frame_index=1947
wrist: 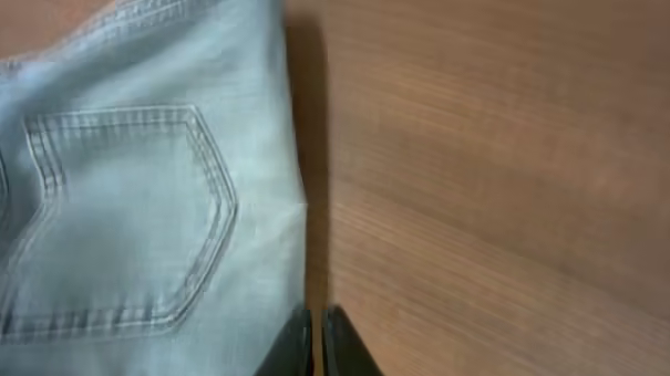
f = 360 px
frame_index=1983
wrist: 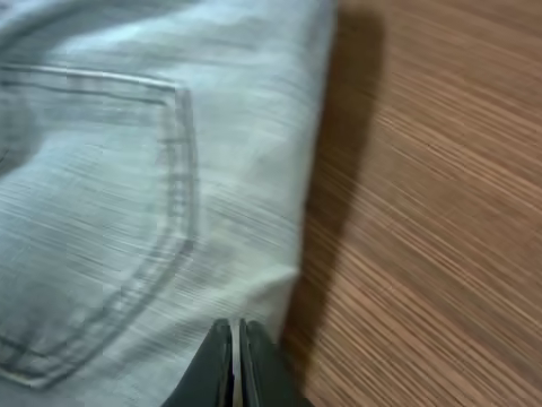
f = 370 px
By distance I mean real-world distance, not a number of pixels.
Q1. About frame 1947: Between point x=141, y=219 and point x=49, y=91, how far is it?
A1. ~11.6 centimeters

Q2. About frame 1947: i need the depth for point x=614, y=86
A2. ~21.2 centimeters

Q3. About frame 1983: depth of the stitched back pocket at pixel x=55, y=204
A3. ~16.7 centimeters

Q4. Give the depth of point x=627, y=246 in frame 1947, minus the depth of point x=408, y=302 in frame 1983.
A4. 4.4 centimeters

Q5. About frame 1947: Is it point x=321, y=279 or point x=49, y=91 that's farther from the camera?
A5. Point x=49, y=91

